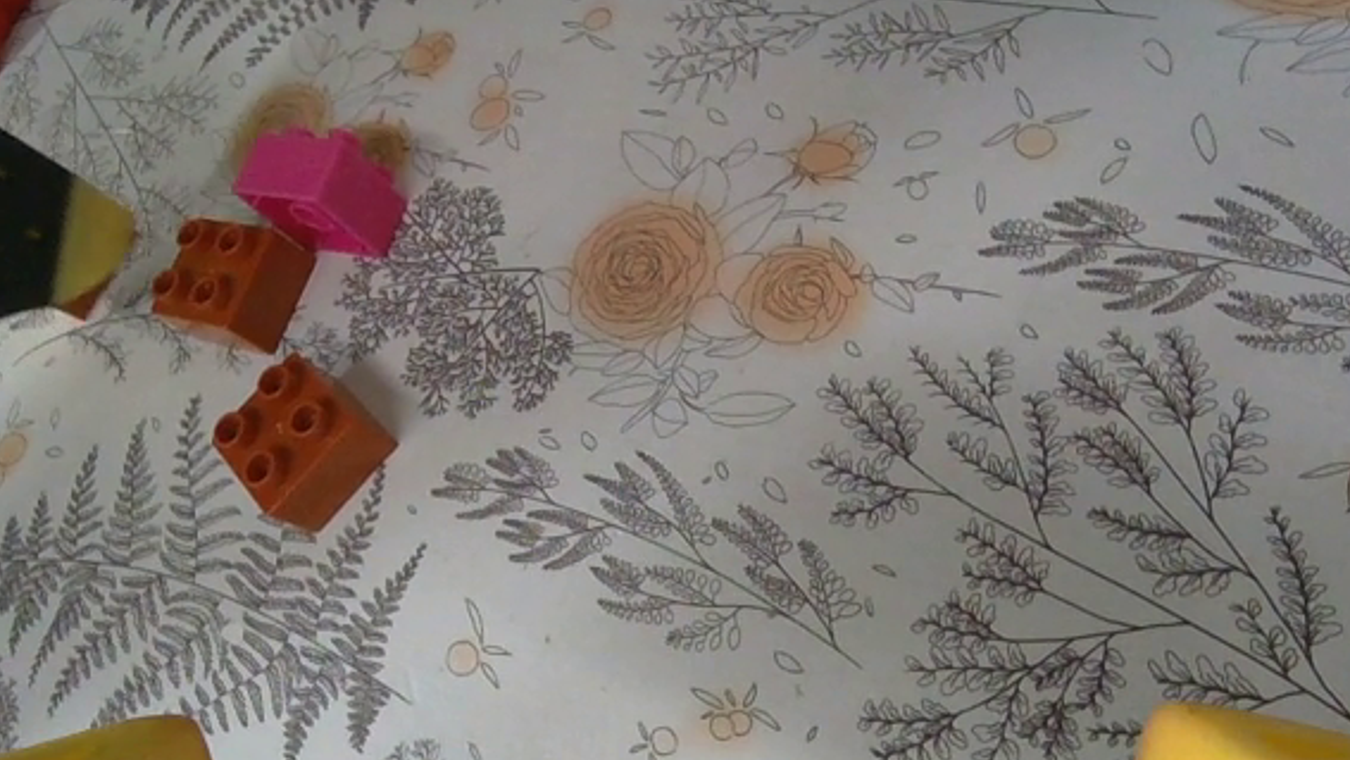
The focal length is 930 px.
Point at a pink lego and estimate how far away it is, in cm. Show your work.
Pixel: (315, 184)
Edge pixels: (253, 152), (398, 224)
Size in the image = √((398 - 253)² + (224 - 152)²) = 162 px
Physical size ≈ 4.2 cm
Depth = focal length × physical size / size in the image = 930 × 4.2 / 162 = 24.1 cm
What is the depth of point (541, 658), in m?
0.208
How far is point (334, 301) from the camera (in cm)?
26.8
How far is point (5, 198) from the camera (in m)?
0.227
